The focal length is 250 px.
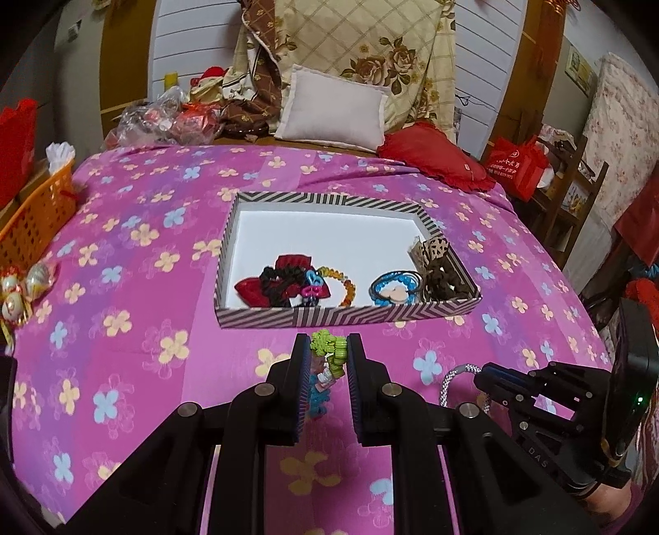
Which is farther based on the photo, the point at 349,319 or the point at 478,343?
the point at 478,343

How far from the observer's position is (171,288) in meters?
0.266

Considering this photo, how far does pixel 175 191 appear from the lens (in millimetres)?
415

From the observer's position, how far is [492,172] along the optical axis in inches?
41.17

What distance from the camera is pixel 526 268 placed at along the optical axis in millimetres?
453

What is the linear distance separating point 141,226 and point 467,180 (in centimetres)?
85.0

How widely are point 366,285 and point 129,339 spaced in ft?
0.974

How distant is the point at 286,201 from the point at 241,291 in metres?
0.194

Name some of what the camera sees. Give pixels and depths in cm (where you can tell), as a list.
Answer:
- pink flowered sheet [123,230]: 31.6 cm
- rose-patterned quilt [370,45]
- red cushion [433,158]: 70.7 cm
- white pillow [333,110]: 78.9 cm

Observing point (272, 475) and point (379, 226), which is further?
point (379, 226)

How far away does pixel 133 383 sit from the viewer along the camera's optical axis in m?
0.178

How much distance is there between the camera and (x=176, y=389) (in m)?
0.190

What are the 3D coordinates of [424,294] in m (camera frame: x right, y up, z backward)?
(0.123, -0.023, -0.313)

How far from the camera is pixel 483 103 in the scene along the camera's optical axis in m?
0.892

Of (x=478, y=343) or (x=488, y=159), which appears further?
(x=488, y=159)

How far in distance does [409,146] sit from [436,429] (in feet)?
2.887

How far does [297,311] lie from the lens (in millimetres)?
239

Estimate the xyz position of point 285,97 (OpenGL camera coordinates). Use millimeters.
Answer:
(-173, 695, -796)
